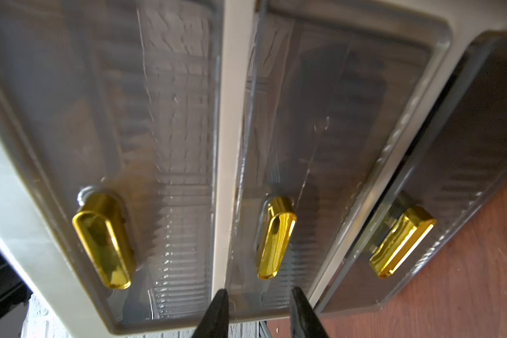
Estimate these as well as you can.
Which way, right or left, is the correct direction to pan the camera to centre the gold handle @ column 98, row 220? left
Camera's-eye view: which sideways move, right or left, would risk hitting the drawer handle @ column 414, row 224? right
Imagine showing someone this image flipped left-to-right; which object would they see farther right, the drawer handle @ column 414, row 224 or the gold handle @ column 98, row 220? the gold handle
